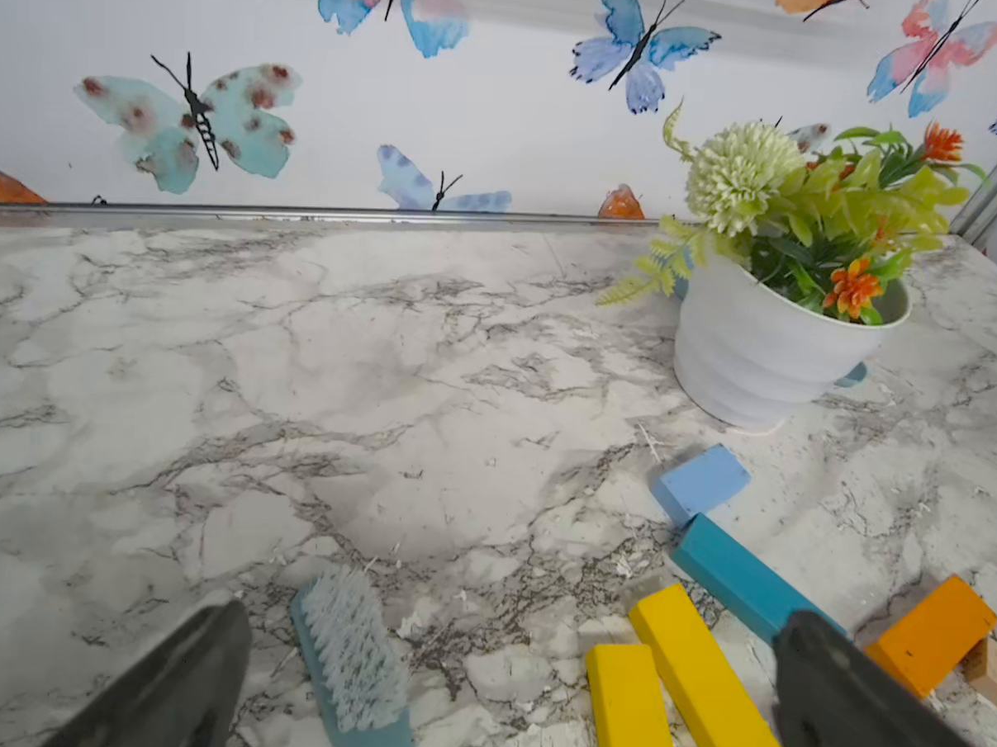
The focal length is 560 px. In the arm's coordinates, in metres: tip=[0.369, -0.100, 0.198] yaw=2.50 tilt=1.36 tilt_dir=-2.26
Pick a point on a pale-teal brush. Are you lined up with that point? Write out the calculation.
Pale-teal brush: at (356, 661)
Going straight down, the gripper lands: below the picture
Offset right in the picture ≈ -0.029 m
Offset up in the picture ≈ 0.058 m
Picture right, in the arm's axes = (cos(yaw), sin(yaw)) = (cos(2.50), sin(2.50)) = (-0.801, 0.598)
Picture up, in the arm's axes = (-sin(yaw), cos(yaw)) = (-0.598, -0.801)
Move = offset right · picture right + offset up · picture up = -0.029 · (-0.801, 0.598) + 0.058 · (-0.598, -0.801) = (-0.011, -0.064) m
Goal = tip + move = (0.369, -0.100) + (-0.011, -0.064) = (0.358, -0.164) m
Length of the move = √((-0.011)² + (-0.064)²) = 0.065 m
Lined up (within 0.02 m)? 0.065 ≥ 0.02, so no
